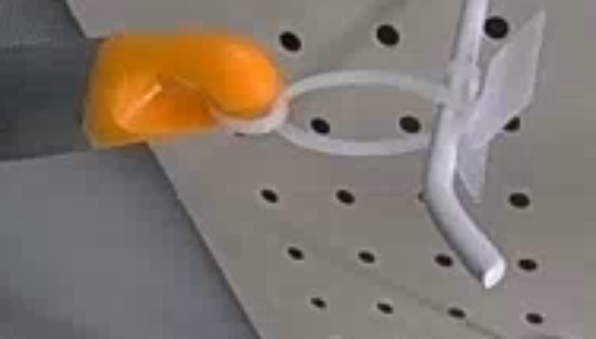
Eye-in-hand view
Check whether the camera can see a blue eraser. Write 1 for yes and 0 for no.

0

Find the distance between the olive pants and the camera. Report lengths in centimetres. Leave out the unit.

Not in frame.

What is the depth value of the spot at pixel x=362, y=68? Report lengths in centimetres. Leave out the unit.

19.2

